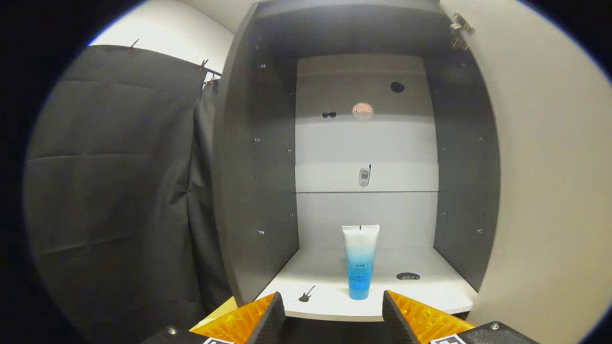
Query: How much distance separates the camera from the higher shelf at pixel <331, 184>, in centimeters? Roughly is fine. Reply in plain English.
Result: Roughly 49 centimeters from the viewpoint.
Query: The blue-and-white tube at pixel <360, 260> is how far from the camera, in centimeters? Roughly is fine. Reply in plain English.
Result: Roughly 25 centimeters from the viewpoint.
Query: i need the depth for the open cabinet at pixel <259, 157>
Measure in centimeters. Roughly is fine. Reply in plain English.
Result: It's 34 centimeters away.
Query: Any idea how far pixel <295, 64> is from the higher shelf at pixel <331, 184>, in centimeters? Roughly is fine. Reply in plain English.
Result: That's roughly 39 centimeters.
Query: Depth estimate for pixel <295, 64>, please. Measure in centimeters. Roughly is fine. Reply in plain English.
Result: Maybe 53 centimeters.
